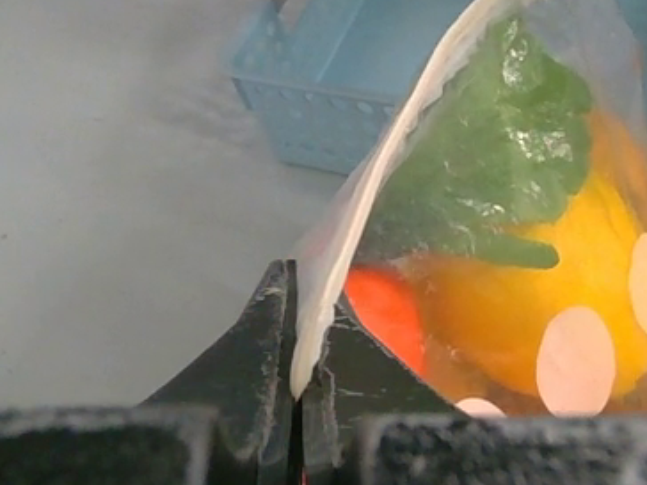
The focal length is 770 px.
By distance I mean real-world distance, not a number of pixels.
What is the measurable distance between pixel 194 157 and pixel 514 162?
0.321 meters

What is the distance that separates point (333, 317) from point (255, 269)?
1.047ft

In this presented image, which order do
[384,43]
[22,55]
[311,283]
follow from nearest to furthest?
[311,283], [384,43], [22,55]

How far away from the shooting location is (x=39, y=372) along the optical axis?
415 millimetres

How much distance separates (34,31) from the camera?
60.6cm

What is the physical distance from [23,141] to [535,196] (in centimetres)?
42.7

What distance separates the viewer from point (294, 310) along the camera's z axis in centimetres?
11.7

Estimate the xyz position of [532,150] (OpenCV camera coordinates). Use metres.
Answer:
(0.055, -0.024, 0.200)

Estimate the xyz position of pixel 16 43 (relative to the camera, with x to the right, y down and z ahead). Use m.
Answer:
(-0.247, -0.160, 0.599)

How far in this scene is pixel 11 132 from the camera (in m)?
0.535

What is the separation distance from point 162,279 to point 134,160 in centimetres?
10.2

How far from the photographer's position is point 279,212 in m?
0.450

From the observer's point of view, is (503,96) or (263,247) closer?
(503,96)

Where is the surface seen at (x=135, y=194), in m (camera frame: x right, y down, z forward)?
(-0.119, -0.031, 0.480)

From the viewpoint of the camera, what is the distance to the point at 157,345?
1.351ft

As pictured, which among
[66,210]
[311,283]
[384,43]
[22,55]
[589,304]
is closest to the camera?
[311,283]

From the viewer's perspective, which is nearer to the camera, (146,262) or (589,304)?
(589,304)

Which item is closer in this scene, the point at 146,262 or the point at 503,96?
the point at 503,96

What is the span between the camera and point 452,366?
7.21 inches

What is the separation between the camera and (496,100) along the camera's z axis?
0.656 ft

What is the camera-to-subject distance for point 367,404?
0.273ft

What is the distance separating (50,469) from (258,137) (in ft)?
1.518
